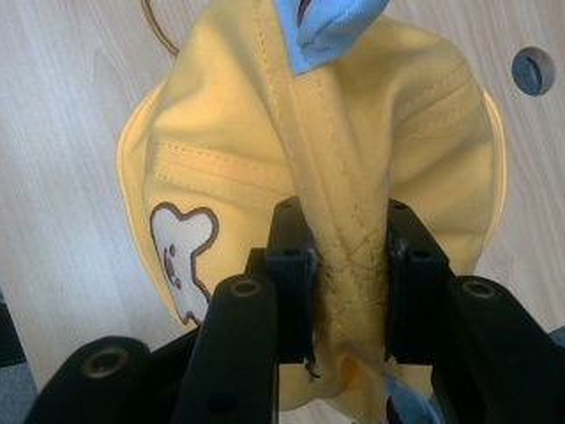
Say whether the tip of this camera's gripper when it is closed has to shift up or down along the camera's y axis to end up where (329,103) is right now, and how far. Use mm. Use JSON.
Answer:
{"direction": "up", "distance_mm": 30}

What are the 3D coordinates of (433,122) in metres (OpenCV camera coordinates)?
(0.053, -0.031, 0.131)

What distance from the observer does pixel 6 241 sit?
0.311 meters

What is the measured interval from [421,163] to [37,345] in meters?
0.323

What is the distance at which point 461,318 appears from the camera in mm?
63

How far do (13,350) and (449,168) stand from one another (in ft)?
1.689

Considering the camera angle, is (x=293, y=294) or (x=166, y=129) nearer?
(x=293, y=294)

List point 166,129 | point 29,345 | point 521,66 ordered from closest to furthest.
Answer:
point 166,129, point 29,345, point 521,66

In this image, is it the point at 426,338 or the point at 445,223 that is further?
the point at 445,223

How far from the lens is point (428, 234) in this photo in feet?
0.281

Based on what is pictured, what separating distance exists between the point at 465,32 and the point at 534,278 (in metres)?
0.250

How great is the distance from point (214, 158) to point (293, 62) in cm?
5.2

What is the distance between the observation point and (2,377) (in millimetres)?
899

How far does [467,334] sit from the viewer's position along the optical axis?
61mm

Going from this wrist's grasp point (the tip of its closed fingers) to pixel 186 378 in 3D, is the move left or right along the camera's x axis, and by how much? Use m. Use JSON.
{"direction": "left", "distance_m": 0.027}

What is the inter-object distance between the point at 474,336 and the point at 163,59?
33.3 centimetres

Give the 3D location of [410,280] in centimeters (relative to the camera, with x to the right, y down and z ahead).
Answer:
(2.6, 1.4, 7.7)

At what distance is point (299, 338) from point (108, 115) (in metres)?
0.300

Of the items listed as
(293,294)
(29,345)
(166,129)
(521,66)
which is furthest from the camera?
(521,66)

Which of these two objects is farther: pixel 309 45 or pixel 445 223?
pixel 445 223

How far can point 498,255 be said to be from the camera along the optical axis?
0.361 metres

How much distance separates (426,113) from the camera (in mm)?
128

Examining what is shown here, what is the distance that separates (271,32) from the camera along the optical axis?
85mm

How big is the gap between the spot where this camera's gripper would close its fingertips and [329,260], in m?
0.026

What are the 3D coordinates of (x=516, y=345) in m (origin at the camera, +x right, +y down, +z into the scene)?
(0.035, 0.020, 0.055)

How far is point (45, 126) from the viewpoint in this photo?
1.034 ft

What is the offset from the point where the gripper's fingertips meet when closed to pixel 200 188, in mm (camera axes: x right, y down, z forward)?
(-41, -14, 15)
